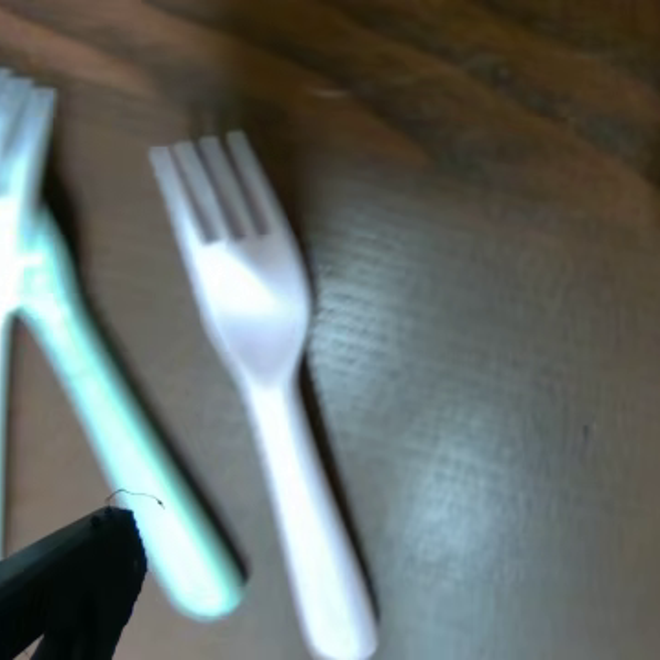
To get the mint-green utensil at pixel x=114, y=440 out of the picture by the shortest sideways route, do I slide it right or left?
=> left
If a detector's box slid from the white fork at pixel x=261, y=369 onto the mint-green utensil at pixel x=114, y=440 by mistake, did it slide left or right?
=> left
